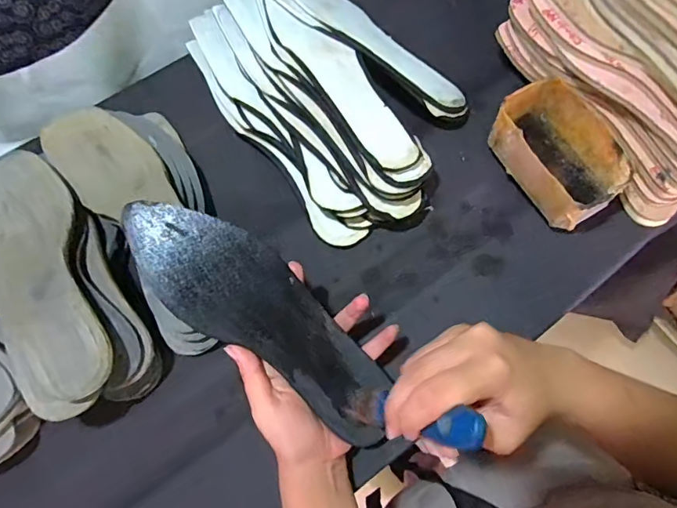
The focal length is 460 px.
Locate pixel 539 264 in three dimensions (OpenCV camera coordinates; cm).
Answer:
(18.7, 1.0, 41.8)

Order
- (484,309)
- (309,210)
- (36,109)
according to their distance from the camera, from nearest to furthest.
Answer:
(484,309) < (309,210) < (36,109)

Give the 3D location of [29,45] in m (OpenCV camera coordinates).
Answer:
(-0.364, -0.246, 0.581)

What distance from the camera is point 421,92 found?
1.516 ft

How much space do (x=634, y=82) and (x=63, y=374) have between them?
1.700 ft

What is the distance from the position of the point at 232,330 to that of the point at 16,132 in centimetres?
54.8

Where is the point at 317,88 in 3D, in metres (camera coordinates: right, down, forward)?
(-0.018, -0.152, 0.429)

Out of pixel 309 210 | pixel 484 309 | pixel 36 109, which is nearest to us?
pixel 484 309

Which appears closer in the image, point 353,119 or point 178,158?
point 353,119

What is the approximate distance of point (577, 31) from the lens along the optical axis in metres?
0.40

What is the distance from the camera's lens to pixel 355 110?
422mm

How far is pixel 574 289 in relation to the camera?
0.42m

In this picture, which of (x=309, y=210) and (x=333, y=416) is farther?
(x=309, y=210)

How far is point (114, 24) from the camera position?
0.65 metres

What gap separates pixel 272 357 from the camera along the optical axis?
0.35 meters

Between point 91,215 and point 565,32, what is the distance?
1.537 ft

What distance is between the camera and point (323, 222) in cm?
45.7

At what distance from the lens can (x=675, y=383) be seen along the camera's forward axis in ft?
3.76

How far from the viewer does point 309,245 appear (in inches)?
17.81

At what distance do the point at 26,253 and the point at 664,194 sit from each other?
0.56m

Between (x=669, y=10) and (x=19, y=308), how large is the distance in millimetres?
554

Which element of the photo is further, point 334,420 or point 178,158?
point 178,158

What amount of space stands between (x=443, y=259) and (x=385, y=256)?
0.06 metres
